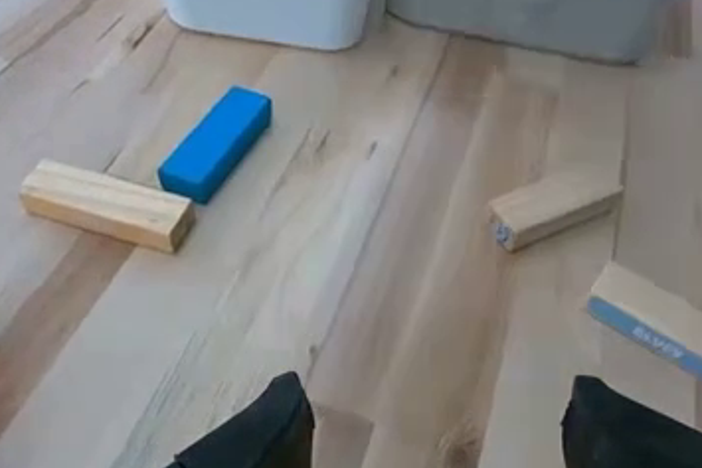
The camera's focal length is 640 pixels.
From the camera's view, which side of the tan bar at (105, 204) faces away from the blue bar at (214, 141), left or right, so a sideways reach there won't hit the blue bar at (214, 141)?
Answer: left
Someone faces the lens and wants the blue bar at (214, 141). Starting from the tan bar at (105, 204), which way should they reach, their left or right?
Answer: left
